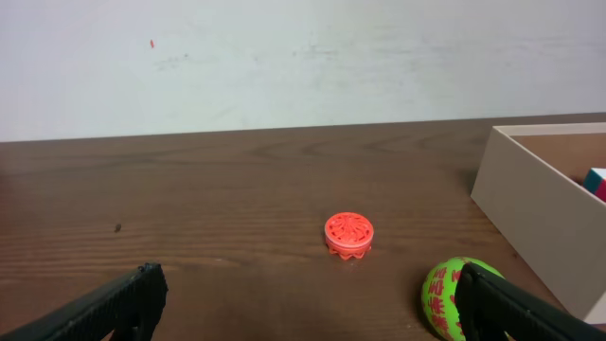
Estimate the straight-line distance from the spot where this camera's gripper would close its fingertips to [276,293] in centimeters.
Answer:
21.4

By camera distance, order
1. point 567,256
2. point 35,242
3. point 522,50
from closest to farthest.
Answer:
1. point 567,256
2. point 35,242
3. point 522,50

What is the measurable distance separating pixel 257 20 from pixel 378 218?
38.4 centimetres

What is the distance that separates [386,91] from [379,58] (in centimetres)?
6.6

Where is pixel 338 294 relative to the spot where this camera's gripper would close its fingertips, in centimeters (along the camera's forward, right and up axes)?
(19.4, 3.1, -8.2)

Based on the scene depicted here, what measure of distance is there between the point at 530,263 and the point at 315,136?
382 mm

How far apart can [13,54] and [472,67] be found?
821 mm

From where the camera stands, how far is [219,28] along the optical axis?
521 millimetres

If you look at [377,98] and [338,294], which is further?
[377,98]

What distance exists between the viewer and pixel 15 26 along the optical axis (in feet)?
1.638

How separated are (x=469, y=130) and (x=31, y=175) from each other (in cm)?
77.0

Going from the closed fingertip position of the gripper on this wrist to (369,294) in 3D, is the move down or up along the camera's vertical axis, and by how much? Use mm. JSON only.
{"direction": "down", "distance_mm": 82}

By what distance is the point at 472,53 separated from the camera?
1.874 feet

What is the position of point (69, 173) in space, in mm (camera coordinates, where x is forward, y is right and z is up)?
(488, -380, -4)

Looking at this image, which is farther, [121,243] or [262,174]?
[262,174]

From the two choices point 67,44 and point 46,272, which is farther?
point 67,44

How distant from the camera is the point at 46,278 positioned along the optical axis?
31.1cm

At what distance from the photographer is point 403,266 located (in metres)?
0.315

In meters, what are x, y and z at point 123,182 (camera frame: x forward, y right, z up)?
(0.462, -0.277, -0.017)

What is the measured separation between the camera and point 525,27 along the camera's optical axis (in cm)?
55.5

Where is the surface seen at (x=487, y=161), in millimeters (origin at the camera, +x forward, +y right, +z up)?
(372, 220, 12)

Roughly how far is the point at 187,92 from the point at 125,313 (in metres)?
0.557

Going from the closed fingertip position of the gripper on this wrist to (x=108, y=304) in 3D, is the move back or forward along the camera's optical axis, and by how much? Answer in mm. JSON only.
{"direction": "back", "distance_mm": 25}

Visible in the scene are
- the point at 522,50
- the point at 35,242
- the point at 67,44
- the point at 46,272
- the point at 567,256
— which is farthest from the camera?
the point at 522,50

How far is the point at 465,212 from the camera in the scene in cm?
38.6

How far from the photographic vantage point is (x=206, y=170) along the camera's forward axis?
19.17 inches

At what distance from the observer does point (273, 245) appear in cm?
34.5
